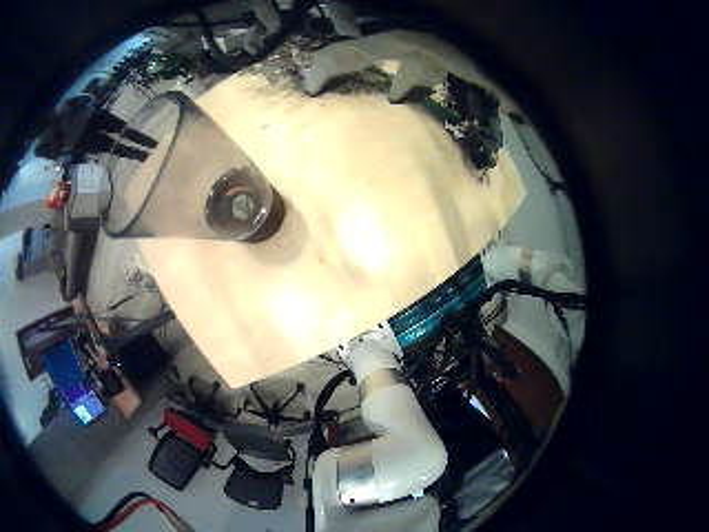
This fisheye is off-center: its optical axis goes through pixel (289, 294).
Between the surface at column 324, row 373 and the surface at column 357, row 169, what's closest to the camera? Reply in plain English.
The nearer to the camera, of the surface at column 324, row 373 and the surface at column 357, row 169, is the surface at column 357, row 169.
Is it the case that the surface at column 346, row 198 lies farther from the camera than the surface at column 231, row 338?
nope
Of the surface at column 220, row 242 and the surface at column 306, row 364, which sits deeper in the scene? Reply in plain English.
When the surface at column 220, row 242 and the surface at column 306, row 364 are compared by camera distance, the farther is the surface at column 306, row 364.
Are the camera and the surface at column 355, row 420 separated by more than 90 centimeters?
yep
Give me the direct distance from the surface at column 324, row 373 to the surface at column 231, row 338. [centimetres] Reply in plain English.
As the crow flies, the surface at column 324, row 373 to the surface at column 231, row 338 is 107.6 centimeters.
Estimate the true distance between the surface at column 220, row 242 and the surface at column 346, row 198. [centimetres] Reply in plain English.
The surface at column 346, row 198 lies at a distance from the surface at column 220, row 242 of about 26.4 centimeters.
